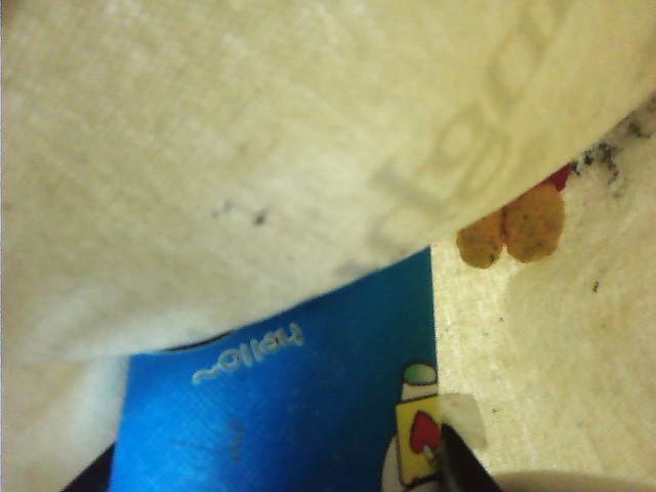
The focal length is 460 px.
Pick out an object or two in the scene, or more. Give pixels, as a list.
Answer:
- bright-blue glasses case (277, 390)
- bag (257, 154)

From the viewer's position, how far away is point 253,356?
0.396 ft

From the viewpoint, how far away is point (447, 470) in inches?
3.36

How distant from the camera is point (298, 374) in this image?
120 millimetres

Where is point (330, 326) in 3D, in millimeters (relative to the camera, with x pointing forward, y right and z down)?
(125, -1, 22)

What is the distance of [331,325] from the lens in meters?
0.125

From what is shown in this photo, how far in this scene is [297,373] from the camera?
12.0 cm

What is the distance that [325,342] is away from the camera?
12.3cm

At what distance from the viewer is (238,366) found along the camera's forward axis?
119mm

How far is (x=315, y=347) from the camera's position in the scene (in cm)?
12.3
